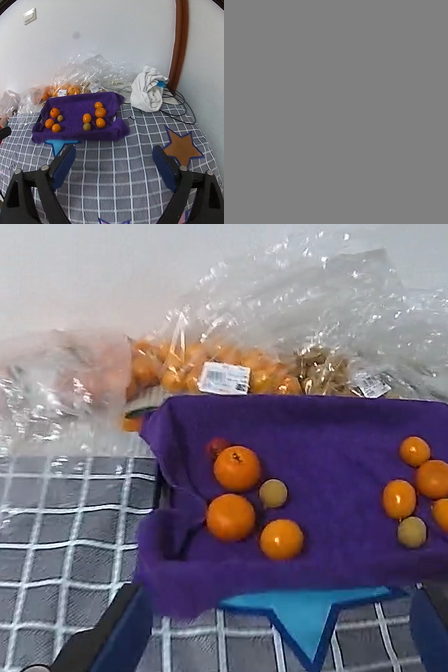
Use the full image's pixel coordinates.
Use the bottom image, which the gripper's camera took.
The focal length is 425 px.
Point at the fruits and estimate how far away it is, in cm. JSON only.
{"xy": [237, 468], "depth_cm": 37.2}
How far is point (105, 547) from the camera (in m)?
0.335
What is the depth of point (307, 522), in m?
0.376
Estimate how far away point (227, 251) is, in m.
0.471
